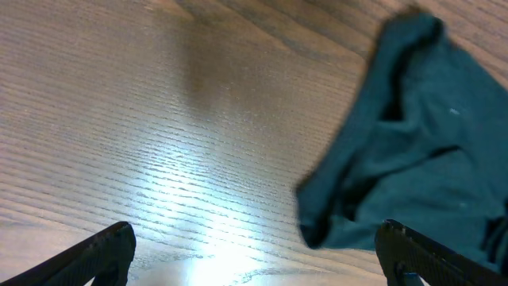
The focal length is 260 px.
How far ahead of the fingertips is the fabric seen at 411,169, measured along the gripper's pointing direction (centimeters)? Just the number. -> 12.7
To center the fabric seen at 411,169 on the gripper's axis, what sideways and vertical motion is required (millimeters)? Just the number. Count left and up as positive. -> [-141, -51]
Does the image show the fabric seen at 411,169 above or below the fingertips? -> above
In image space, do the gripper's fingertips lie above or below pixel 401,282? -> above
